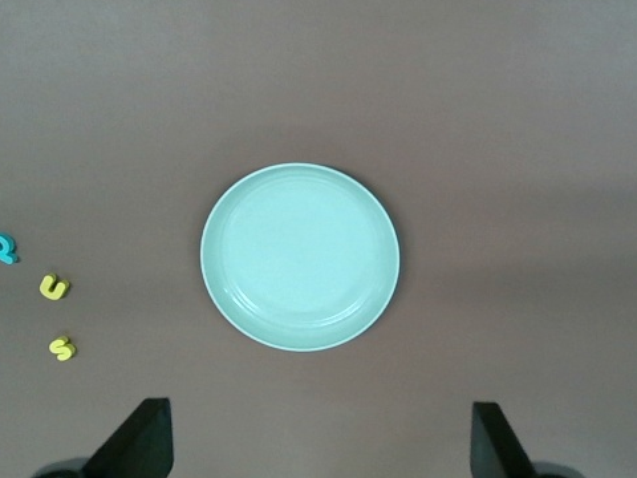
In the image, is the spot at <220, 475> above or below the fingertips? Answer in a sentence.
In the image, the spot at <220, 475> is below the fingertips.
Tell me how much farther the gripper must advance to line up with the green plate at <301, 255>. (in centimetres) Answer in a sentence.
Counting only the direction the gripper points, the green plate at <301, 255> is ahead of the jaw tips by 37.0 cm.
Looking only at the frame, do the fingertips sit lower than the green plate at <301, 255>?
Yes.
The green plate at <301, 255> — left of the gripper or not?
Yes.
